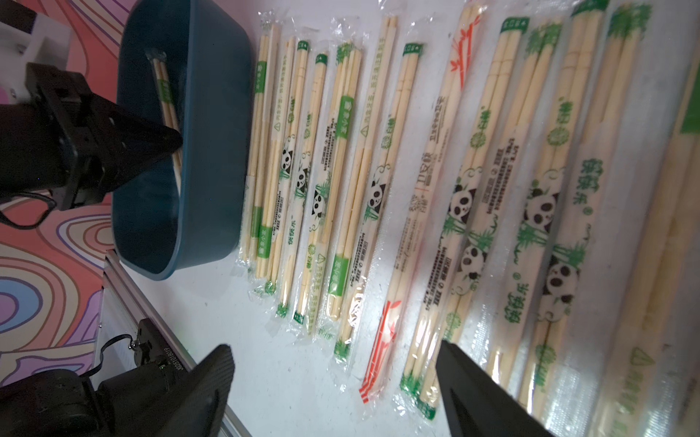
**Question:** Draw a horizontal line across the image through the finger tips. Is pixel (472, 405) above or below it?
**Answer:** Below

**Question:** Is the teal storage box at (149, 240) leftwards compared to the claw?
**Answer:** Yes

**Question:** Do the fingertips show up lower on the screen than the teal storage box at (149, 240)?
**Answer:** Yes

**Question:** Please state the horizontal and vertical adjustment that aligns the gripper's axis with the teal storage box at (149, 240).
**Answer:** 23.2 cm left and 6.7 cm down

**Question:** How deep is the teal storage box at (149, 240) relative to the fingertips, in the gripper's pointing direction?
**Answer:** 18.9 cm

